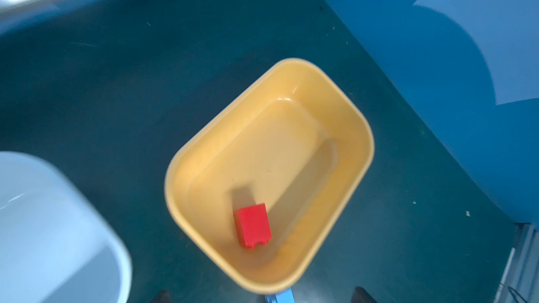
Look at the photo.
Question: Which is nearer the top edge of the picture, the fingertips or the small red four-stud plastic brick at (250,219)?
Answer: The small red four-stud plastic brick at (250,219) is closer to the top edge than the fingertips.

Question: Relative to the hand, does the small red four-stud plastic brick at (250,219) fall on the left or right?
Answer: From what I can see, left.

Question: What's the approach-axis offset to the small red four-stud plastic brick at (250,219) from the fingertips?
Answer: Something like 5.1 inches.

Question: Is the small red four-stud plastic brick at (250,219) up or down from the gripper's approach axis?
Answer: It's down in the gripper's frame.

